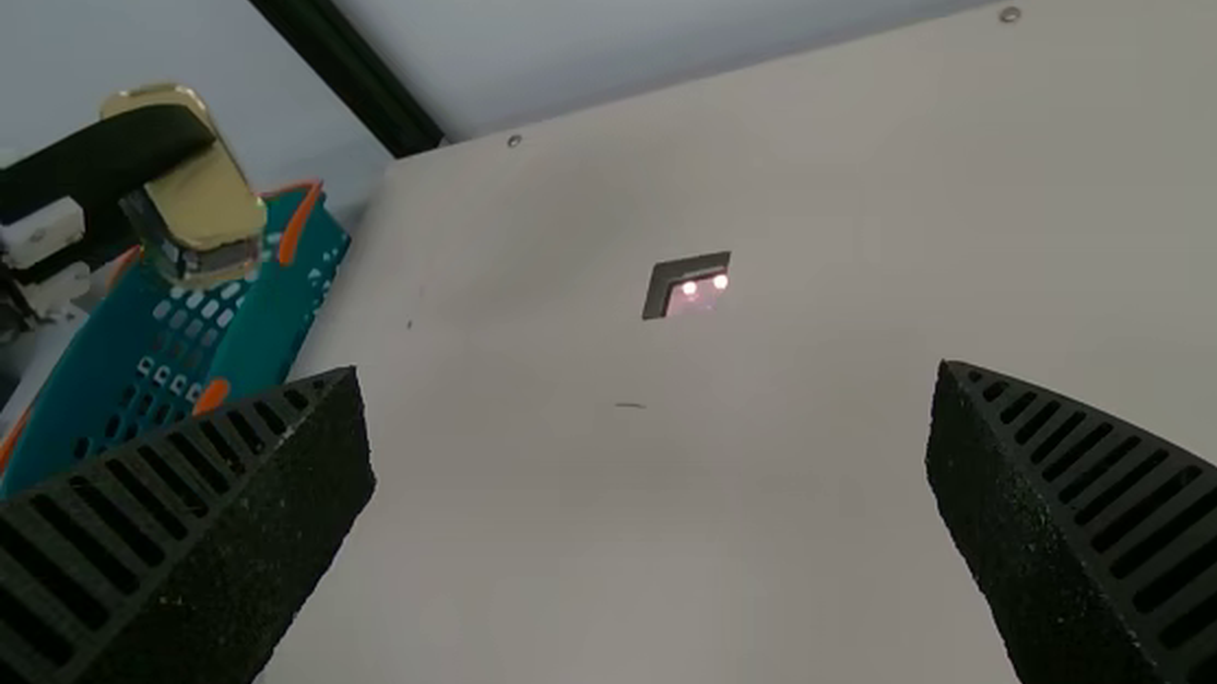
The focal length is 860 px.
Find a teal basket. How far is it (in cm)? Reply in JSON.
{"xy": [158, 348], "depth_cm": 89.2}
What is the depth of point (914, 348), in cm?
49.8
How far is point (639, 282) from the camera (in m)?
0.626
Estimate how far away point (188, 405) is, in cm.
90.4
